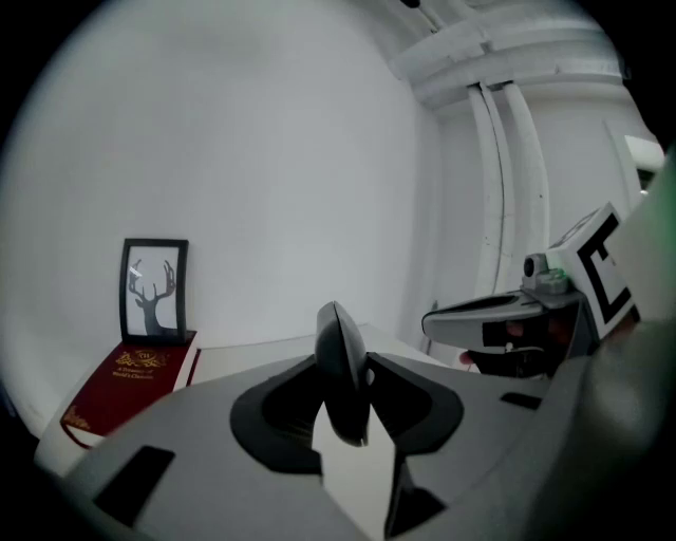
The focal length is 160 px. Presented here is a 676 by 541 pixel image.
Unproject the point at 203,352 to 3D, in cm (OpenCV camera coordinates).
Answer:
(-31.0, 17.9, 27.1)

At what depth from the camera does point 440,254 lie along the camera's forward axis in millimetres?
824

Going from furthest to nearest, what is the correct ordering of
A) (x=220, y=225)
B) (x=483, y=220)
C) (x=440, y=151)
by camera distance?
(x=440, y=151)
(x=483, y=220)
(x=220, y=225)

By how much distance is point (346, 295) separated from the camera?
49.6 cm

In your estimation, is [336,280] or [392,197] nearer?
[336,280]

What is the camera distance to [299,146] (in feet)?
1.094

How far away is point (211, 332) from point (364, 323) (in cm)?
47.1

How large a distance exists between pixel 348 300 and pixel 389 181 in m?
0.451

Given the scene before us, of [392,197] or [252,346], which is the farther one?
[392,197]

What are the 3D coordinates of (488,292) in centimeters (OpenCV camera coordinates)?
(57.4, 7.4, 48.7)

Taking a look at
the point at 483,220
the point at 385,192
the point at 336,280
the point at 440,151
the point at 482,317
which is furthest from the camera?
the point at 440,151

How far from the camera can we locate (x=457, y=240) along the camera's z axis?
0.743 meters

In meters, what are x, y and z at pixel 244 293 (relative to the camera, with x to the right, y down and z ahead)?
(-0.219, 0.046, 0.329)

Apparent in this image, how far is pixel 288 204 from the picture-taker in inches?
13.87

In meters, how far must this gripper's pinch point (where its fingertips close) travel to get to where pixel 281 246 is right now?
0.314

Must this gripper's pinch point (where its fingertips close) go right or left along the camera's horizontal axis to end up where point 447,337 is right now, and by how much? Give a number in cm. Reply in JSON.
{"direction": "right", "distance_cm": 7.9}

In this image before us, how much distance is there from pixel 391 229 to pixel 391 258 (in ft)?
0.351

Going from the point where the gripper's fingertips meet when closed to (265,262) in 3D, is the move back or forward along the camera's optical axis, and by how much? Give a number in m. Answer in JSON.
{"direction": "forward", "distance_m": 0.237}

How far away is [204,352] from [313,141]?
585 millimetres

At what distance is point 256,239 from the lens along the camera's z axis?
32.6cm

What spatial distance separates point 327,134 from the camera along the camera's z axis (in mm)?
365

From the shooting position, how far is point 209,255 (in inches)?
10.89

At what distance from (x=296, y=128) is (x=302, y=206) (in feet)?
0.701

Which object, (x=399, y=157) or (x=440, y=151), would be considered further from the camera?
(x=440, y=151)

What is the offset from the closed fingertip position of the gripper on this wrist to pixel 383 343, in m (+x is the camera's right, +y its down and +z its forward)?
(0.121, 0.159, 0.336)

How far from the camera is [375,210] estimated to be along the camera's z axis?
19.91 inches

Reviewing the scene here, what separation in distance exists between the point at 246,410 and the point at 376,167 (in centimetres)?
61.9
